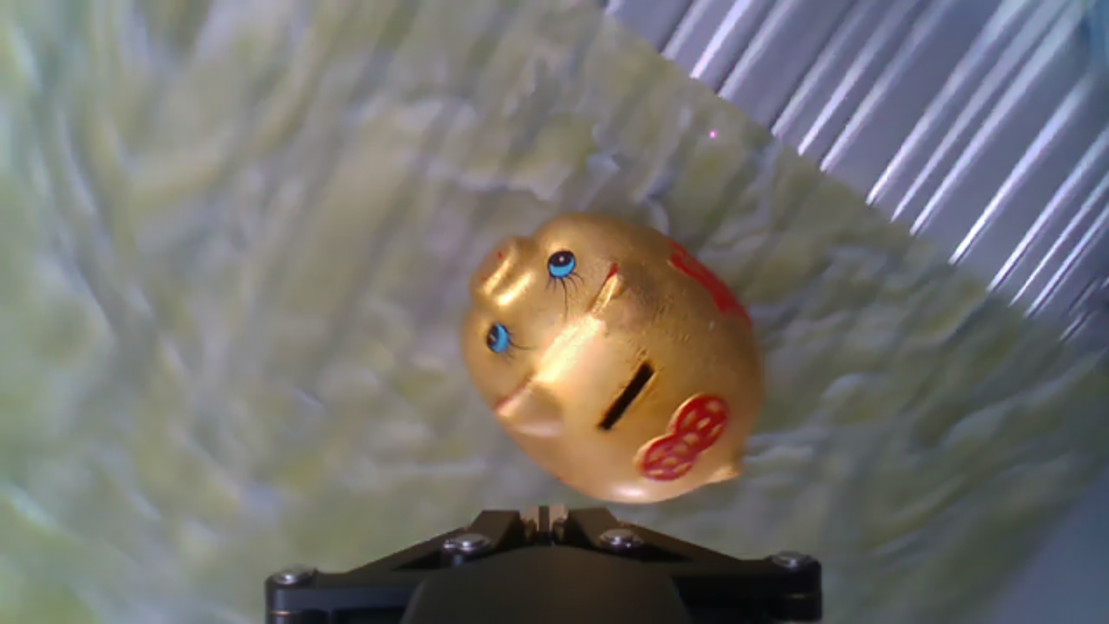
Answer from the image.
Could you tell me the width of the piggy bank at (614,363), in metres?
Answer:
0.159 meters.
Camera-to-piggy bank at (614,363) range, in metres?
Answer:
0.333 meters.
